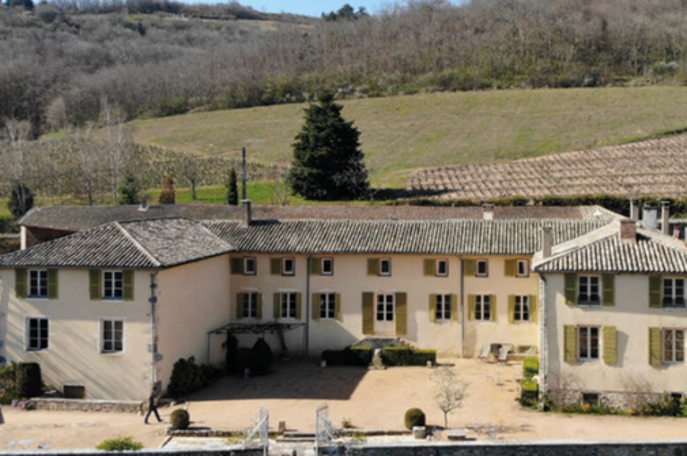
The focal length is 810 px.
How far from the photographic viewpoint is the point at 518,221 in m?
34.2

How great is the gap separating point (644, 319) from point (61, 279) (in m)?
19.4

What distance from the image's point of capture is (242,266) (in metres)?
34.0

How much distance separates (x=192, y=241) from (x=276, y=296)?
404 cm

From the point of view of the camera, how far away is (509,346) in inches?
1253

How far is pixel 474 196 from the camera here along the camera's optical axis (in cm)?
5955

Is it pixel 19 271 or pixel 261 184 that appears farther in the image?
pixel 261 184

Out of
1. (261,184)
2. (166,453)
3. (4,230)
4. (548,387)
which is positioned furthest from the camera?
(261,184)

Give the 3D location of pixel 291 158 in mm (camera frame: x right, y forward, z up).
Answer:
(-4692, 76591, 6413)

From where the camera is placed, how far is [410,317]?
32430mm

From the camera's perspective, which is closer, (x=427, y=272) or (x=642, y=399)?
(x=642, y=399)

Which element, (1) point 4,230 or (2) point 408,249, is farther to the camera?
(1) point 4,230

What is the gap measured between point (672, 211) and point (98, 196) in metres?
45.7

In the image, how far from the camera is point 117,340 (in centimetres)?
2792

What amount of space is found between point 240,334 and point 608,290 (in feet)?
48.7

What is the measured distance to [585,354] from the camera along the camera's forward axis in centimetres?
2546

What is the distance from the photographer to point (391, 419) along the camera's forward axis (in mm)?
24603

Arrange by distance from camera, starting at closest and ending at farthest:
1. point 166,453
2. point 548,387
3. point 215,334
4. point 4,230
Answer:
point 166,453 < point 548,387 < point 215,334 < point 4,230

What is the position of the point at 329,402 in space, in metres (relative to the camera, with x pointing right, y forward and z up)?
(-0.43, 26.61, -5.72)

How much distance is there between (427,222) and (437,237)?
1831 mm

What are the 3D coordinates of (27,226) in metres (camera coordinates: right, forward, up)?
(-16.85, 45.78, 0.03)

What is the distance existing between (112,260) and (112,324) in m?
2.13

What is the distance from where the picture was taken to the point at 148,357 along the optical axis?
27.5m
